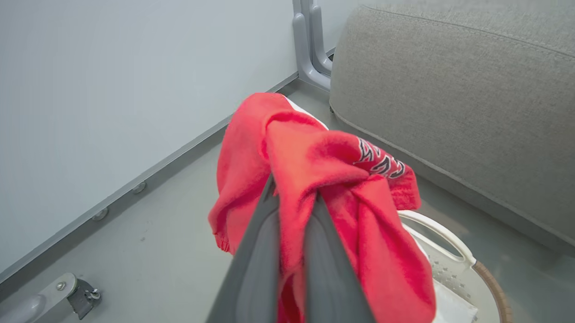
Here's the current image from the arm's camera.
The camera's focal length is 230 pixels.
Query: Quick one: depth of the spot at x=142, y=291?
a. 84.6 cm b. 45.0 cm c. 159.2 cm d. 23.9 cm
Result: b
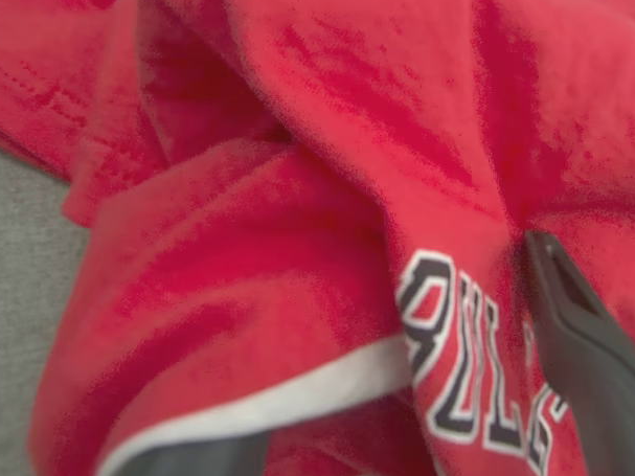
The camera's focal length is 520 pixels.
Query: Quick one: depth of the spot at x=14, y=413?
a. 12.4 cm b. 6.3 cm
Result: a
